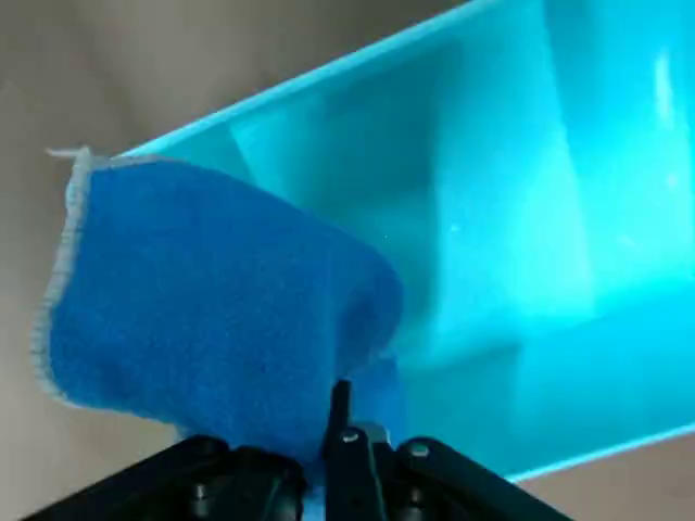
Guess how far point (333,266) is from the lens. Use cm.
14 cm
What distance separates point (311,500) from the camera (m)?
0.10 m
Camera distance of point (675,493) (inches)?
15 in
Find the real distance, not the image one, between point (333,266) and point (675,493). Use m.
0.42 m
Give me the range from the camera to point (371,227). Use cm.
27 cm
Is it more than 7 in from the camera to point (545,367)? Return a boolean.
True
